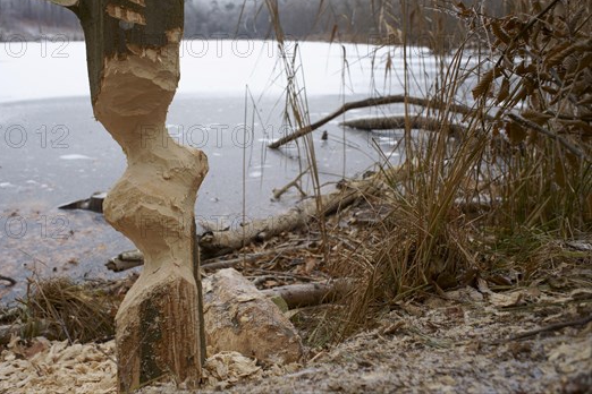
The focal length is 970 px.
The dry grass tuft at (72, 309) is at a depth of 10.4 feet.
